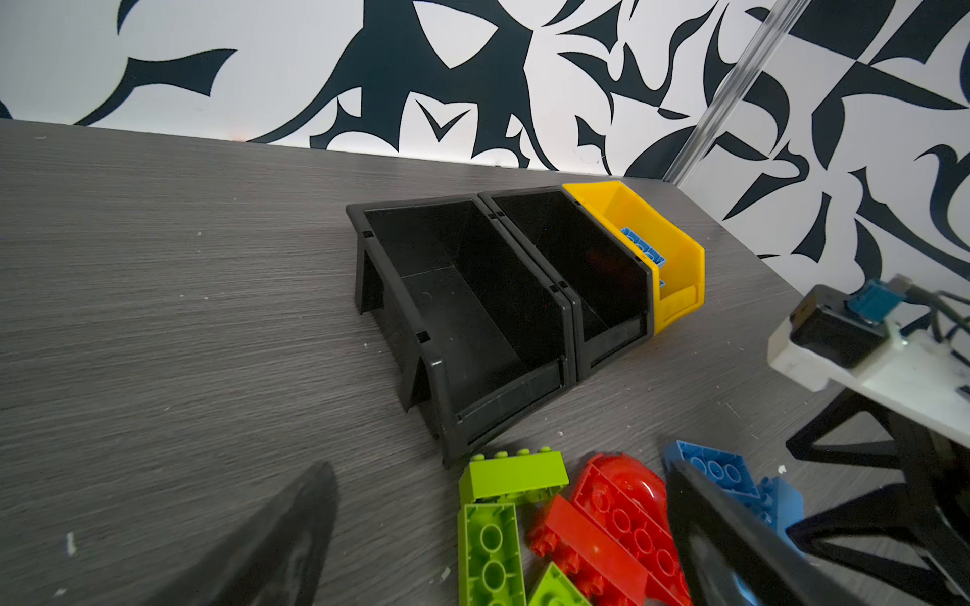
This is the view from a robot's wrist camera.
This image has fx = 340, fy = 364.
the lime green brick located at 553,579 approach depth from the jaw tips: 4 cm
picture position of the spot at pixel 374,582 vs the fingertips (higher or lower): lower
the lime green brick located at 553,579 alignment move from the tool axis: 3 cm right and 13 cm down
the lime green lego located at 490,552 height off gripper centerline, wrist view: 12 cm down
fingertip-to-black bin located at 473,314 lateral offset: 2 cm left
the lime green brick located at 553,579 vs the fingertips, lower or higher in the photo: lower
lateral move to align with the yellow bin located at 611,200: 16 cm right
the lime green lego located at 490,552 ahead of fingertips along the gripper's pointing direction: 5 cm
